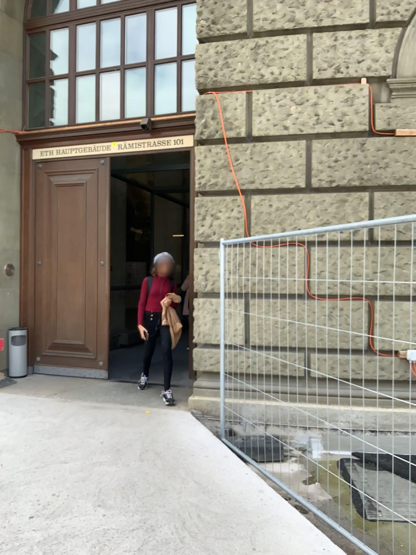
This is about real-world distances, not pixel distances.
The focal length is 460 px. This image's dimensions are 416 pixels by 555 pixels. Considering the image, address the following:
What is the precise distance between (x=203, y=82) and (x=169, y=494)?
372cm

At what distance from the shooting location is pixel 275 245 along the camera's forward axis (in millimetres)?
4449

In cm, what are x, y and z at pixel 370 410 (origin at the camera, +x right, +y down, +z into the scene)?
(150, 124, 431)

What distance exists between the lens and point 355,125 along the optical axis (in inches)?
172

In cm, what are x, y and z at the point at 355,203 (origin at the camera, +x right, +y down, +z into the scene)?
(137, -67, 435)

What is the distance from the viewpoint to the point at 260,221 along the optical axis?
451 cm

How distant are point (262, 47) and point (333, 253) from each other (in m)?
2.11

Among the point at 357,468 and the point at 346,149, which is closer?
the point at 357,468

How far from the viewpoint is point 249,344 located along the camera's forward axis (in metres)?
4.55

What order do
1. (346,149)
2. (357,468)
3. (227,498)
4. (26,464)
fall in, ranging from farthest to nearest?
(346,149) → (357,468) → (26,464) → (227,498)

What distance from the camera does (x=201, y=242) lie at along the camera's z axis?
15.2 feet

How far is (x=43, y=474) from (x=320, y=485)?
2.09 meters

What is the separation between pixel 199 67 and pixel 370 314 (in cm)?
294

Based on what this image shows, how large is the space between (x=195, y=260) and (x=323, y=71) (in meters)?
2.19

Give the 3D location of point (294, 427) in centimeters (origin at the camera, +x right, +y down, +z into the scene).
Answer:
(81, 143, 439)

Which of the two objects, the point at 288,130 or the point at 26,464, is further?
the point at 288,130

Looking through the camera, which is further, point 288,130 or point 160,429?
point 288,130

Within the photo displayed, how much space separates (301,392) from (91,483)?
6.98ft

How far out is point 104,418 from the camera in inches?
172

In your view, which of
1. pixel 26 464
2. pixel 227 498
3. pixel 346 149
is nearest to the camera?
pixel 227 498

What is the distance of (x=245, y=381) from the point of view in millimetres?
4539

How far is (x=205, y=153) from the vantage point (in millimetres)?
4621

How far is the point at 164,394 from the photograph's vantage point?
4.95m
